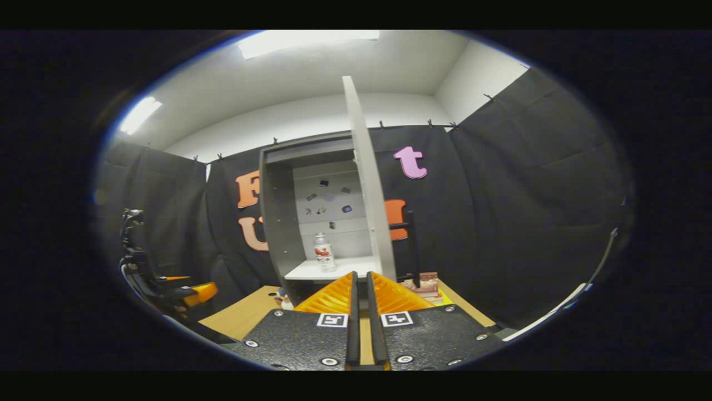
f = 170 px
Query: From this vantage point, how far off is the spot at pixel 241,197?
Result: It's roughly 833 millimetres from the lens.
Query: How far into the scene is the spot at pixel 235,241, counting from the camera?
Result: The spot at pixel 235,241 sits about 831 millimetres away.
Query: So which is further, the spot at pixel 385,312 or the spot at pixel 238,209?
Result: The spot at pixel 238,209 is the more distant one.
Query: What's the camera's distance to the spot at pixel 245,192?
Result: Around 842 millimetres.
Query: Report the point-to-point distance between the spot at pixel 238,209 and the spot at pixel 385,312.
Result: The distance is about 1068 millimetres.
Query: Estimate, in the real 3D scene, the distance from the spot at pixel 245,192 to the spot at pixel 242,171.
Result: About 163 millimetres, straight-line.
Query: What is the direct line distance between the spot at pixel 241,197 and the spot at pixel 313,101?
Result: Looks like 955 millimetres.
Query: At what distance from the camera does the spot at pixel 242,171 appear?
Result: Looks like 833 millimetres.
